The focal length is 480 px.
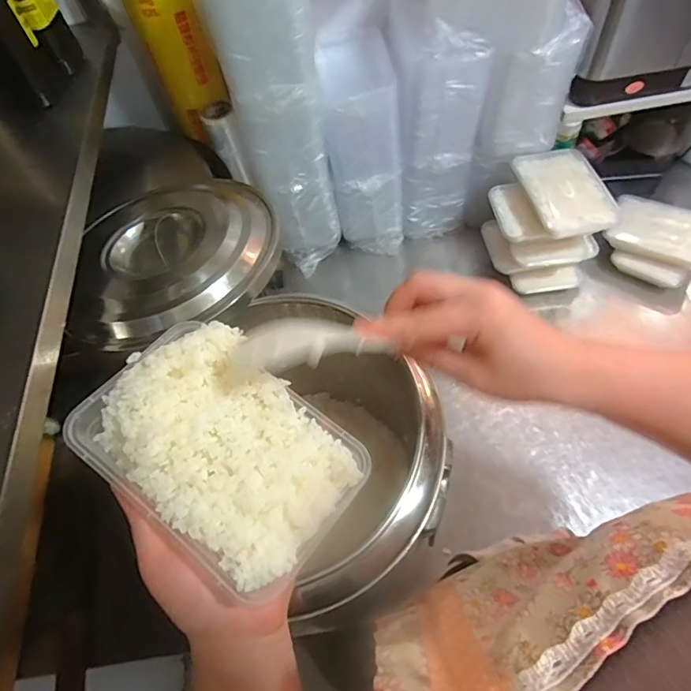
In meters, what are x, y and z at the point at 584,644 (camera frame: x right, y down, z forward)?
(0.105, 0.131, 0.209)

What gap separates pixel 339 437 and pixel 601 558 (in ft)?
0.52

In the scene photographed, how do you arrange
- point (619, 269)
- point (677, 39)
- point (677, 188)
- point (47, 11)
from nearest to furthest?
point (47, 11) < point (677, 39) < point (619, 269) < point (677, 188)

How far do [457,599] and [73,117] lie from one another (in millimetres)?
686

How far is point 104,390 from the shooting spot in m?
0.31

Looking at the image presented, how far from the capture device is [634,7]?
0.62 m

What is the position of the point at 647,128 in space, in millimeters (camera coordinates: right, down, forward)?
(571, -411, 905)

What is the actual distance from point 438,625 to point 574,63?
28.21 inches

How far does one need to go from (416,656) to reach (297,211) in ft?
2.28

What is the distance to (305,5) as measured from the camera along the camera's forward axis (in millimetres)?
571

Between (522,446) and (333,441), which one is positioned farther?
(522,446)

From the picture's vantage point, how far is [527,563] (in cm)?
34.0

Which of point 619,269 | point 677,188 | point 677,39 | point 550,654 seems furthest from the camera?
point 677,188

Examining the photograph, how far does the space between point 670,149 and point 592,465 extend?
64.2 cm

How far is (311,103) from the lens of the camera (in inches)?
25.64

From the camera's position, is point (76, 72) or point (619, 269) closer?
point (76, 72)

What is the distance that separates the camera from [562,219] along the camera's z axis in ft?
2.26

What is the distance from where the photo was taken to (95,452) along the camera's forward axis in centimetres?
29.7

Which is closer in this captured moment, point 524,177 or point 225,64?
point 225,64

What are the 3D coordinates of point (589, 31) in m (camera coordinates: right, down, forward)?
(0.320, -0.412, 0.628)

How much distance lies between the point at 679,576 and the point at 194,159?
2.360 ft

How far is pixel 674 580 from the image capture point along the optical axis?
0.687ft

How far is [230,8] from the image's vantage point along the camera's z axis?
527 mm
